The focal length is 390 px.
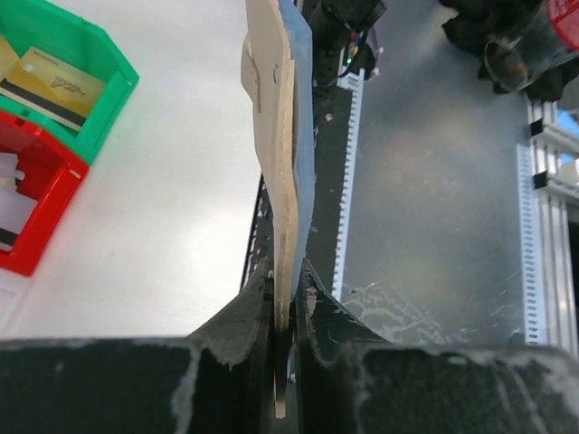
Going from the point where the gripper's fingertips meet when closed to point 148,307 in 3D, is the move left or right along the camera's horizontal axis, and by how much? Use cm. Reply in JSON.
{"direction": "left", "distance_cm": 14.6}

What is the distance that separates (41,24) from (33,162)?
0.450 ft

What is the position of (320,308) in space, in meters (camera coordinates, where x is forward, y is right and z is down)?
(0.095, 0.008, 0.022)

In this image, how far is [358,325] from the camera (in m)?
0.086

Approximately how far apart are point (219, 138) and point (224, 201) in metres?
0.082

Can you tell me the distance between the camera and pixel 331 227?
0.519 meters

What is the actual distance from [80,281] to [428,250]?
1.489 feet

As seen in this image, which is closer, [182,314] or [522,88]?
[182,314]

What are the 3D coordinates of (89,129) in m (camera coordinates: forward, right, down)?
(0.387, -0.199, -0.087)

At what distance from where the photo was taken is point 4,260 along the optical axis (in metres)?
0.325

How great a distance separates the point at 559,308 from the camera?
65.7 cm

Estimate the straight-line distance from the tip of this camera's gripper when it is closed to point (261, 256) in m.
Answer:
0.327

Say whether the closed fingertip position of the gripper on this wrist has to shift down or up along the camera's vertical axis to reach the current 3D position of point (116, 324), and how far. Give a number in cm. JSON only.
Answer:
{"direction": "down", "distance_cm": 8.9}

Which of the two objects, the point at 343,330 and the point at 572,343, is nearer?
the point at 343,330

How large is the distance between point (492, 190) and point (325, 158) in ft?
1.065

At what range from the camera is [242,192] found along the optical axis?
48.5 centimetres

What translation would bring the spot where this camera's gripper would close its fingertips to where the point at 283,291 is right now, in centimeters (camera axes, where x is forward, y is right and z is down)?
(-4.7, 0.0, 0.0)

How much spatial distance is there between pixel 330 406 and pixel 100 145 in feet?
1.397

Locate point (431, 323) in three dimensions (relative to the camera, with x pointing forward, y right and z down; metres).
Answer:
(0.543, 0.197, 0.148)

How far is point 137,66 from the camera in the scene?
47.3 cm

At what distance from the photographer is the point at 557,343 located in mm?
635

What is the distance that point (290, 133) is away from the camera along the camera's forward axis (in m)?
0.101

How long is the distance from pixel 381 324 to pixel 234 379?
1.640ft

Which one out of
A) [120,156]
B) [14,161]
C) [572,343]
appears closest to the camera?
[14,161]

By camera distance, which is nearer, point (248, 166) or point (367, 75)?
point (248, 166)

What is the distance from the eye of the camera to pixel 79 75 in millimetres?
433

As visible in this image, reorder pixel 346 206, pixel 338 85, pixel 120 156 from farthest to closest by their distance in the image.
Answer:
pixel 338 85, pixel 346 206, pixel 120 156
